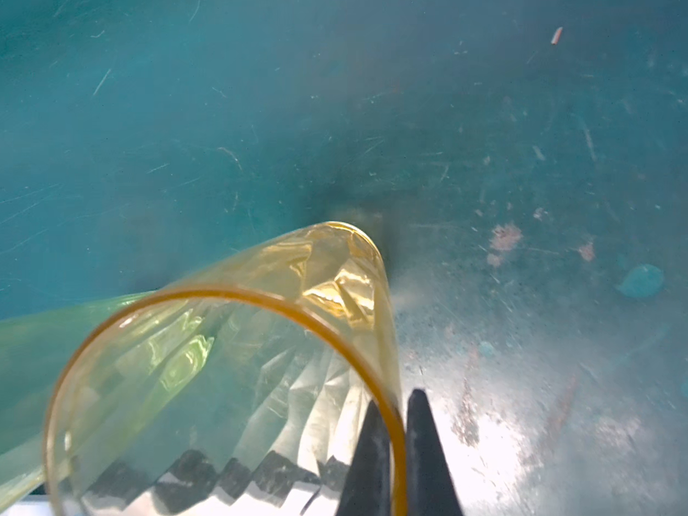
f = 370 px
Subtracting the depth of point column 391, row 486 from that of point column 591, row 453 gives 122mm.
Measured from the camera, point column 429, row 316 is 217mm away.
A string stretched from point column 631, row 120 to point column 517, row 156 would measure 55mm.
